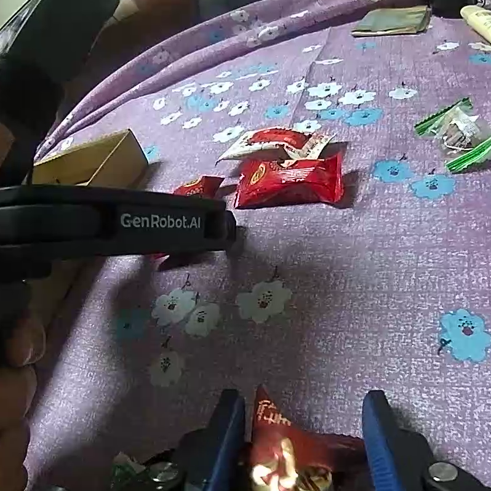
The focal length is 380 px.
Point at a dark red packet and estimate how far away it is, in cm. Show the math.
Location: (268, 184)
Endpoints: (287, 159), (289, 204)
Apparent span = √((289 − 287)² + (204 − 159)²) = 45 px
Actual span ≈ 2.5 cm
Distance from the camera = focal length × actual span ÷ apparent span = 380 × 2.5 ÷ 45 = 21.1 cm
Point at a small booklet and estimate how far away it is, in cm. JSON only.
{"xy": [384, 19], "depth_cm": 35.1}
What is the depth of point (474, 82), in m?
0.230
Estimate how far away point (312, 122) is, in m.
0.247
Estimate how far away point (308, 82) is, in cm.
28.9
